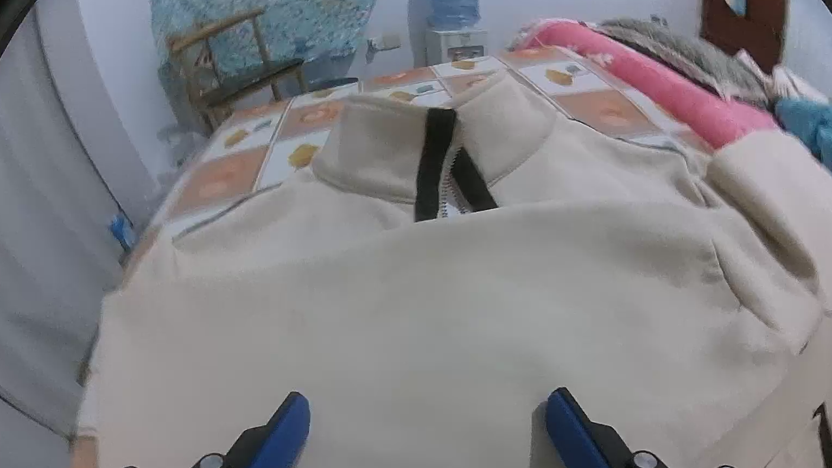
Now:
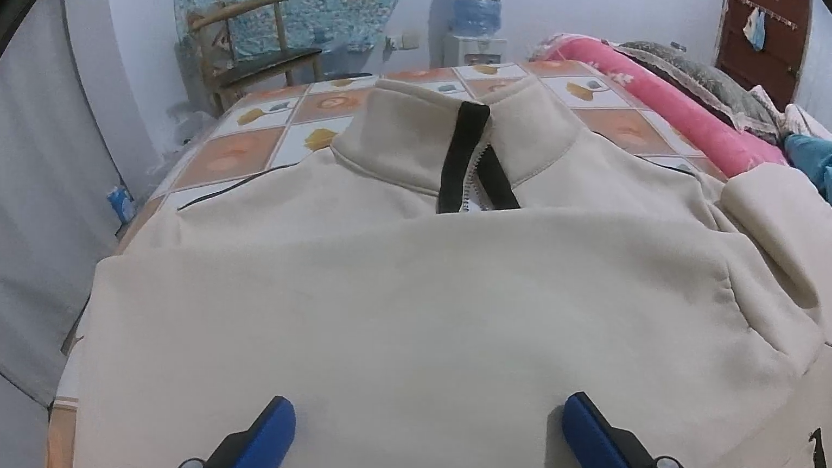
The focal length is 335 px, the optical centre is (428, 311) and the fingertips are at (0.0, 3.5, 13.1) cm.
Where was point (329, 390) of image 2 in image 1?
[326, 398]
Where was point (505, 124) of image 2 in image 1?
[475, 124]
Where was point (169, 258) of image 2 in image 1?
[170, 288]
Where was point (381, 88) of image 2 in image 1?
[352, 102]
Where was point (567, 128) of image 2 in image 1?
[542, 120]
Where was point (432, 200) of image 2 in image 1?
[410, 208]
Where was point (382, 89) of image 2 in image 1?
[353, 103]
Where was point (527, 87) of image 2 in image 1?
[497, 84]
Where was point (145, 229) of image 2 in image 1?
[145, 261]
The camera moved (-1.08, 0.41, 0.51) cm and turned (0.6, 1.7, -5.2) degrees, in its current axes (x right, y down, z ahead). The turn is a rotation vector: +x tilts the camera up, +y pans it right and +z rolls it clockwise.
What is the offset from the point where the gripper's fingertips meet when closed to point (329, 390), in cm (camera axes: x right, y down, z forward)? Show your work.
Same point in image 1: (326, 398)
Lens distortion: too large to triangulate
Estimated depth ≈ 10.5 cm
Right of the camera ≈ -3.3 cm
Down from the camera ≈ 2.6 cm
From the fingertips = (right, down, depth) - fingertips = (-3.3, 2.6, 10.5) - (0.0, 3.5, 13.1) = (-3.3, -0.9, -2.6) cm
Between the fingers? maybe
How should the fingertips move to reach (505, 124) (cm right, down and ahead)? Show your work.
Same point in image 1: (475, 124)
Lens distortion: too large to triangulate
Estimated depth ≈ 17.0 cm
Right of the camera ≈ 4.5 cm
Down from the camera ≈ -10.9 cm
From the fingertips = (right, down, depth) - fingertips = (4.5, -10.9, 17.0) - (0.0, 3.5, 13.1) = (4.5, -14.4, 3.9) cm
Between the fingers? no
